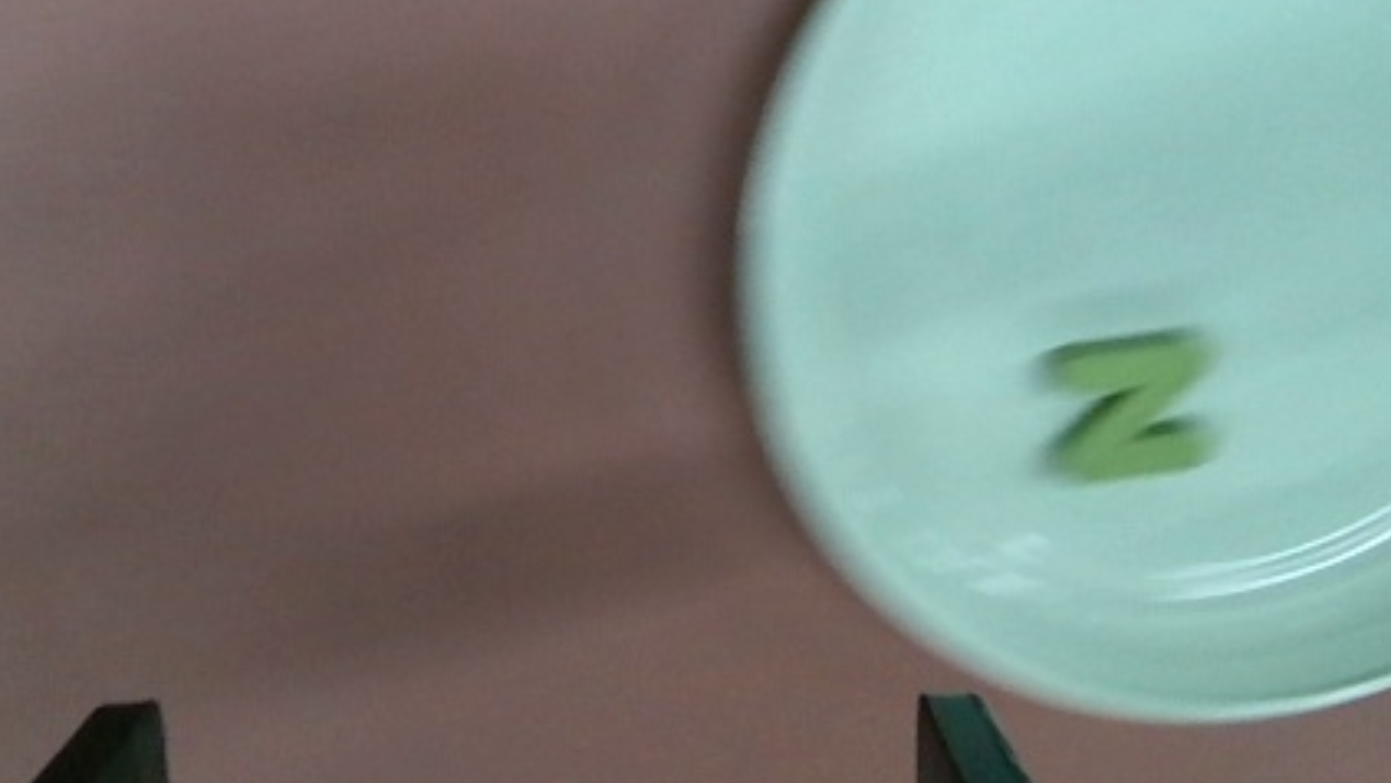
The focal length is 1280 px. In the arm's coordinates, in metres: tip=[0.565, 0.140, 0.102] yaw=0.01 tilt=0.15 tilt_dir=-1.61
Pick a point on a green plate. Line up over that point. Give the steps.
Green plate: pixel (1205, 215)
Where the gripper would land: (572, 402)
Error right in the image ≈ 0.129 m
Error up in the image ≈ 0.039 m
Image right, in the arm's axes = (cos(yaw), sin(yaw)) = (cos(0.01), sin(0.01)) = (1.000, 0.010)
Image up, in the arm's axes = (-sin(yaw), cos(yaw)) = (-0.010, 1.000)
Move = error right × image right + error up × image up = 0.129 × (1.000, 0.010) + 0.039 × (-0.010, 1.000) = (0.129, 0.040) m
New position = tip + move = (0.565, 0.140) + (0.129, 0.040) = (0.694, 0.180) m
Length of the move = √(0.129² + 0.040²) = 0.135 m
Lined up to begin with (within 0.02 m)? 0.135 ≥ 0.02, so no
